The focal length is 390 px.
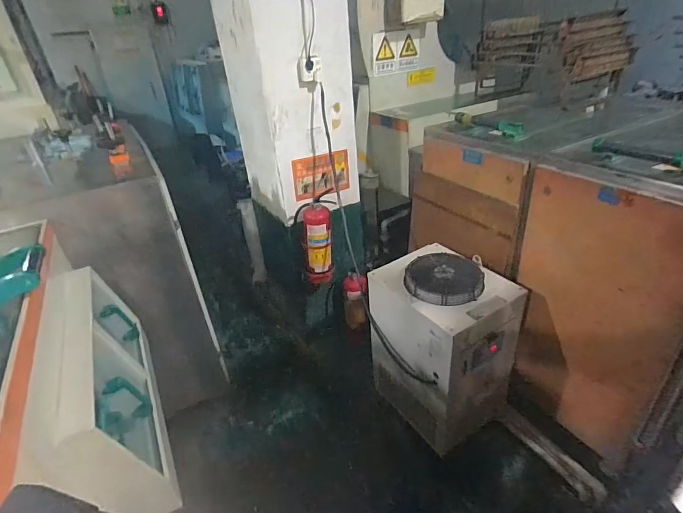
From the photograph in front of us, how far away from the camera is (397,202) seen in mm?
2102

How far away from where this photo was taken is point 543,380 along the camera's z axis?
1423mm

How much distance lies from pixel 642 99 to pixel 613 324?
104.6 centimetres

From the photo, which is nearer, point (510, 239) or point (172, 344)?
point (510, 239)

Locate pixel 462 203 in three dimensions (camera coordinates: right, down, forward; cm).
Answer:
(46.1, -20.1, 148.8)

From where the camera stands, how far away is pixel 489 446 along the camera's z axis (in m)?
1.411

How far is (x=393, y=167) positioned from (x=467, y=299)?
33.84 inches

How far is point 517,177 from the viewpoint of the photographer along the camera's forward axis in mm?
1257

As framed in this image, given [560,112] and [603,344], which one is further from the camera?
[560,112]

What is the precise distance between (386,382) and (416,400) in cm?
17.0

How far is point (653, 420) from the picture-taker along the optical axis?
3.658ft

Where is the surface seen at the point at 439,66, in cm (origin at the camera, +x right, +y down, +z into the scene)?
(48.8, -94.4, 193.8)

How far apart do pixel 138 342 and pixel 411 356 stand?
91.3 cm

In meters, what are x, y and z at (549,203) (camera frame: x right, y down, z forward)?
(0.637, -0.163, 1.192)

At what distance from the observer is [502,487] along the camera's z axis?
4.385 feet

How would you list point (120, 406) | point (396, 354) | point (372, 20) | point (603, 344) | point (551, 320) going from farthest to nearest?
point (372, 20), point (396, 354), point (551, 320), point (603, 344), point (120, 406)

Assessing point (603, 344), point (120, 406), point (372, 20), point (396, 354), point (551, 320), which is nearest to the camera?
point (120, 406)

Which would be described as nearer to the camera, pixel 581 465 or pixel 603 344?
pixel 603 344

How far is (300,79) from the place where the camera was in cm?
149.8

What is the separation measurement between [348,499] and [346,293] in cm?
88.2

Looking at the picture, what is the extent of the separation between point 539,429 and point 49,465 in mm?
1512

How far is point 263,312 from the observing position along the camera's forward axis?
2.199 meters

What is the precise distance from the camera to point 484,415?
1440 mm
